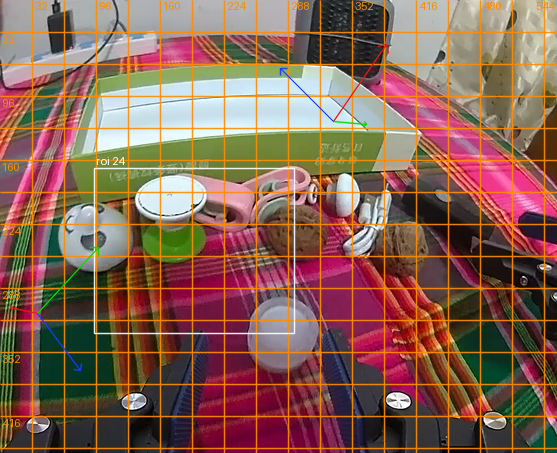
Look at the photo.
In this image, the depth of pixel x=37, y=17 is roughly 0.424m.
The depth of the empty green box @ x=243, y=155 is 0.194m.
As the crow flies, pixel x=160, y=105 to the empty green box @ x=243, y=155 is 0.146m.
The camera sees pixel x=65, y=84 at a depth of 0.334m.
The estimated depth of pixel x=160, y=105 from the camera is 0.284m.
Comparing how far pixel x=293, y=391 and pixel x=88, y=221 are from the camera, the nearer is pixel x=293, y=391.
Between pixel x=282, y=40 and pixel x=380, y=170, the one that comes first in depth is pixel x=380, y=170.
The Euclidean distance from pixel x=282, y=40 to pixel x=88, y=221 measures 0.555m.
